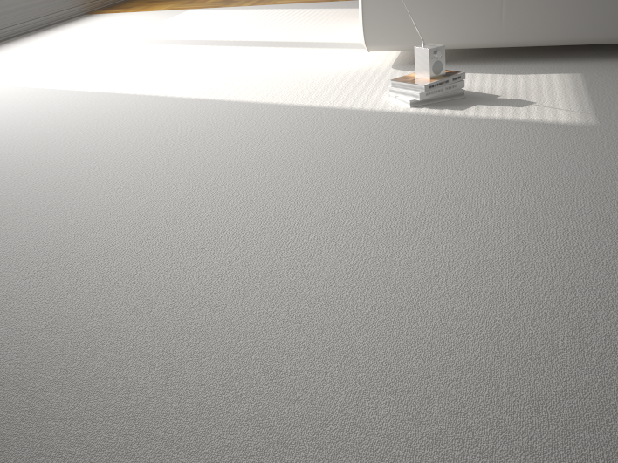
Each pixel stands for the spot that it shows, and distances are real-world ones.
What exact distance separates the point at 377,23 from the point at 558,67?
88 cm

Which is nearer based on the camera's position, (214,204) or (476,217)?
(476,217)

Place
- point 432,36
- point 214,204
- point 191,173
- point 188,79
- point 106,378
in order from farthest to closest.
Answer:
point 188,79 → point 432,36 → point 191,173 → point 214,204 → point 106,378

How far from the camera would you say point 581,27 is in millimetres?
3589

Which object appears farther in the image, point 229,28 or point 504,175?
point 229,28

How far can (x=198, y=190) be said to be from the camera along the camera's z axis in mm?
2481

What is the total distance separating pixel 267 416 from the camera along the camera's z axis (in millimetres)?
1406

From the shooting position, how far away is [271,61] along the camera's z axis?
169 inches

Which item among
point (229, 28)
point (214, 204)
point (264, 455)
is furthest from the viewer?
point (229, 28)

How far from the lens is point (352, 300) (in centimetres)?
176

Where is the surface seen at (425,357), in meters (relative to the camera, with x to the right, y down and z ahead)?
(0.23, 0.24, 1.54)

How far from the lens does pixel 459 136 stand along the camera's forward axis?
2788 mm

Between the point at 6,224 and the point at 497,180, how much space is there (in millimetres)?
1503

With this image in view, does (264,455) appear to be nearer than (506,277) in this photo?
Yes

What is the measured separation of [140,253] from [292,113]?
4.44 feet

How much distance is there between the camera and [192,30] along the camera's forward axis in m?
5.58

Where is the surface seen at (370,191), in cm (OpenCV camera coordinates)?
(19, -12, 236)

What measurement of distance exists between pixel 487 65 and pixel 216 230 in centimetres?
212

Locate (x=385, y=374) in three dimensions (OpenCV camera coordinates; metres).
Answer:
(0.14, 0.27, 1.50)

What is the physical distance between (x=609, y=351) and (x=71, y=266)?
131 cm

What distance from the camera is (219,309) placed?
1.76m

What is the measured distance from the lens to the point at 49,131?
10.8 ft

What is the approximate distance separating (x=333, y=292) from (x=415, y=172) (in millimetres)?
812
